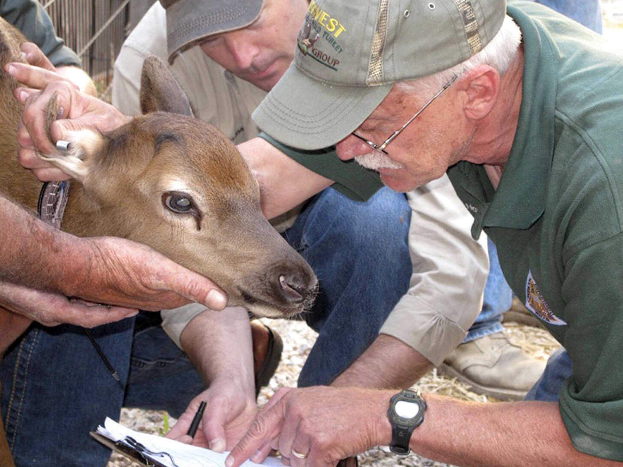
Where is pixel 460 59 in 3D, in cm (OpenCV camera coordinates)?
(45, -52, 276)

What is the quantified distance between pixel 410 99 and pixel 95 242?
1080 millimetres

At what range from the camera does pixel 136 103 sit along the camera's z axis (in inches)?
185

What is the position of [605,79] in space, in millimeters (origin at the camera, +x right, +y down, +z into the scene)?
(886, -464, 2780)

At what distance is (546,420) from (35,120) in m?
1.97

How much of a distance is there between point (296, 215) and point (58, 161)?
1.69 meters

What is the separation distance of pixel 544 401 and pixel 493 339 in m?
2.20

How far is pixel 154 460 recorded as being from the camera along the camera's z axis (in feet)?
8.62

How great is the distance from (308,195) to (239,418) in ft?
3.23

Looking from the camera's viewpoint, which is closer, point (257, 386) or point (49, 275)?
point (49, 275)

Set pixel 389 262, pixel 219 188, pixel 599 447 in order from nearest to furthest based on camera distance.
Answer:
pixel 599 447 < pixel 219 188 < pixel 389 262

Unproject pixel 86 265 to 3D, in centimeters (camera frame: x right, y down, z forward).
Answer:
(-69, 10, 284)

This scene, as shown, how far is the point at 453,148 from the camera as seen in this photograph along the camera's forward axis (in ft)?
9.76

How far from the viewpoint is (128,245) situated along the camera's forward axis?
293 centimetres

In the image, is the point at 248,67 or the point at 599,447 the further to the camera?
the point at 248,67

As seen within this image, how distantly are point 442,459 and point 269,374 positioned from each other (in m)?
1.82

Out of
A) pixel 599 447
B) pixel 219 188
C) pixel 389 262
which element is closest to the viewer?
pixel 599 447

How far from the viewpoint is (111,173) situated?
3261mm

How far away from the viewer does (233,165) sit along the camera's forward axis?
128 inches

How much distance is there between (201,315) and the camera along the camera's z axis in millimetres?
3989

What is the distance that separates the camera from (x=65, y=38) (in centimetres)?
765

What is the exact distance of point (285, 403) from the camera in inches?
120

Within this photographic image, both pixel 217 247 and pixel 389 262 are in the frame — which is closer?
pixel 217 247
